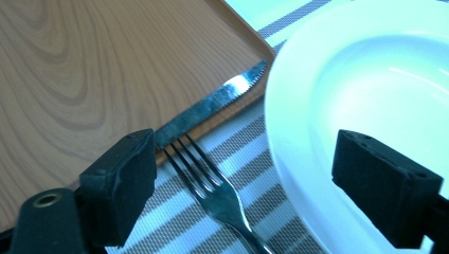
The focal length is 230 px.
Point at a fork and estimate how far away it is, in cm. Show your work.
Location: (212, 191)
Opposite edges: (206, 210), (233, 188)
Apparent span = √((233 - 206)² + (210 - 188)²) = 35 px
Actual span ≈ 2.2 cm
Distance from the camera = focal length · actual span / apparent span = 230 · 2.2 / 35 = 14.5 cm
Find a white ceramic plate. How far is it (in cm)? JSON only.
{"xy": [359, 77], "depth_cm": 17.6}
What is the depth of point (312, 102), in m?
0.151
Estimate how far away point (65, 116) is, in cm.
16.8
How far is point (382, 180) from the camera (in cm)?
7.1
